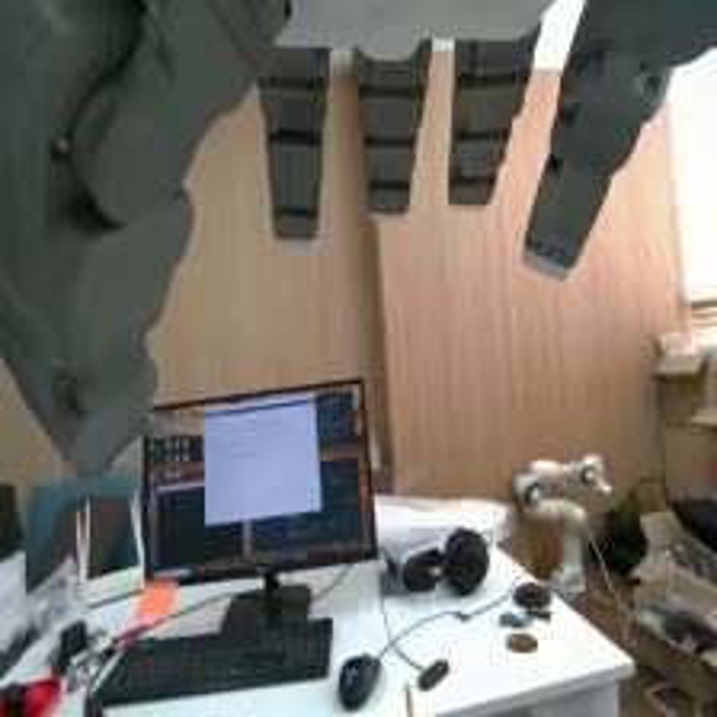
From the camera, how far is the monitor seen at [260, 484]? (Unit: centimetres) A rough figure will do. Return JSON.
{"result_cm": 102}
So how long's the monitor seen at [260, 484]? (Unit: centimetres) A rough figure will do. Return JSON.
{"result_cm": 52}
